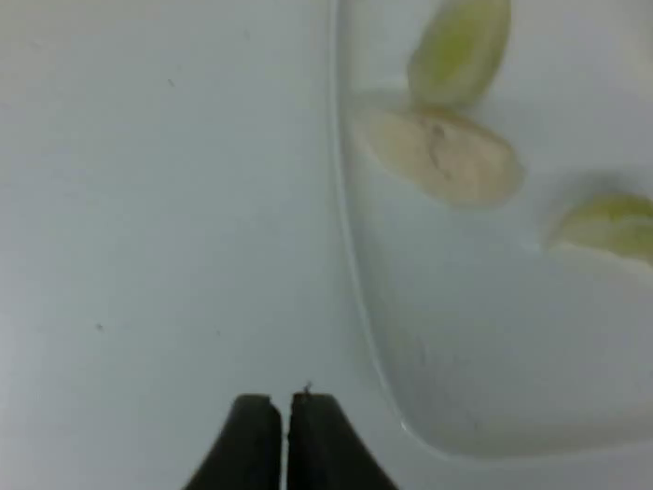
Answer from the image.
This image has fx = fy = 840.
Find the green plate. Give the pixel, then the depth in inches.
green plate not found
What's the depth of the white plate at (507, 386) in this frame, in inches? Just the number.
13
